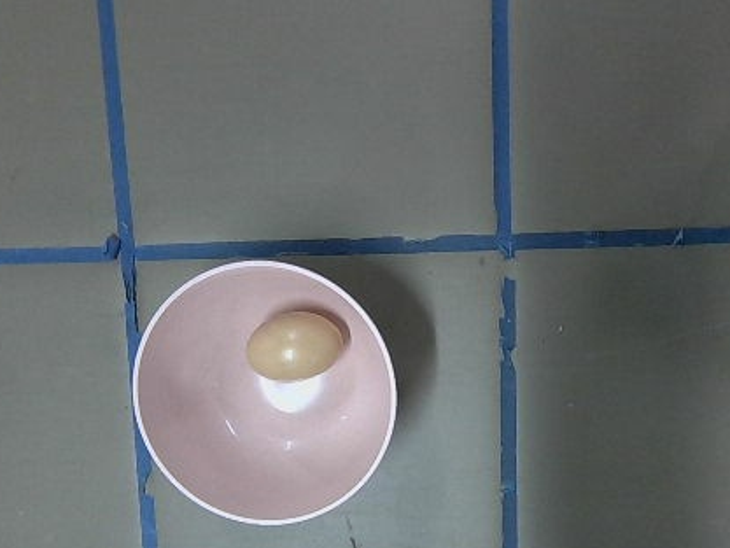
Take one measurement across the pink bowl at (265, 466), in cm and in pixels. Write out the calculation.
Physical size ≈ 14.9 cm
Opposite edges: (265, 261), (265, 524)
Size in the image = 524 − 261 = 263 px
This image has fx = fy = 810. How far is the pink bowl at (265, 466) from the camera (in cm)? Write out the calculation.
Depth = focal length × physical size / size in the image = 810 × 14.9 / 263 = 45.9 cm
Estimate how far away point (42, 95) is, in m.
0.50
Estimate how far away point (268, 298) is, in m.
0.48
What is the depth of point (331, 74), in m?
0.49
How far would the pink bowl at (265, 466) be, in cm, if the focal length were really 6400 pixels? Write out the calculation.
Depth = focal length × physical size / size in the image = 6400 × 14.9 / 263 = 362.6 cm
